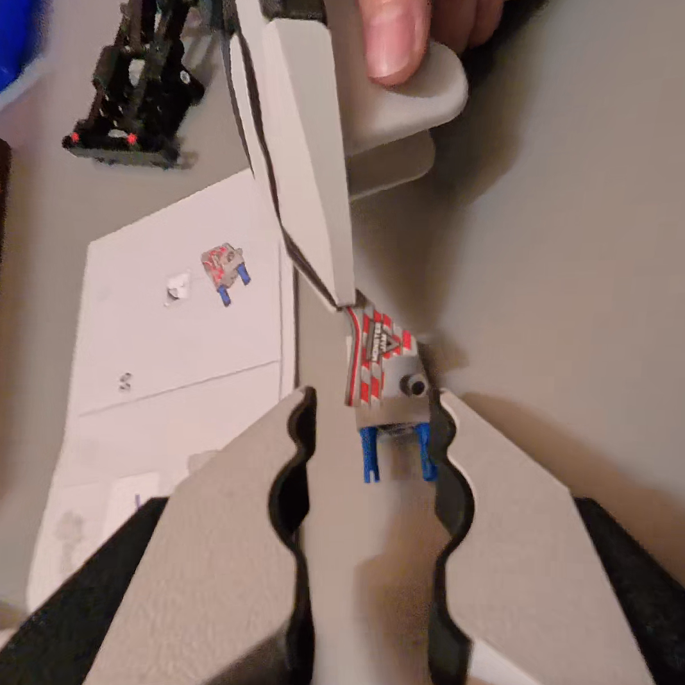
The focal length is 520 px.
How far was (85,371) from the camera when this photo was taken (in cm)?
25.9

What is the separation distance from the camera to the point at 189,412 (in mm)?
215

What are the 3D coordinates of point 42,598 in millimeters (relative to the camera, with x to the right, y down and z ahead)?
(-123, 106, 203)

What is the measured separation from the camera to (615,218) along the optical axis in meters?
0.164

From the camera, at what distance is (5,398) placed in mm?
283

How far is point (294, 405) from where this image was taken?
0.123 meters

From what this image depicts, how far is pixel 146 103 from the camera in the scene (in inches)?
11.29

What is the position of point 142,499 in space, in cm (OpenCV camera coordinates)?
(-8.0, 6.5, 20.4)

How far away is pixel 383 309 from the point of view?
0.630ft

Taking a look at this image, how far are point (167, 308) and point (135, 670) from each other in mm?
202

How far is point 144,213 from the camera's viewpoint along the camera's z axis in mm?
287

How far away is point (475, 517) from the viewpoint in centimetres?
8.5

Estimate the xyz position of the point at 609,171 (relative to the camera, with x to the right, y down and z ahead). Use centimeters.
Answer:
(8.5, -5.1, 17.2)
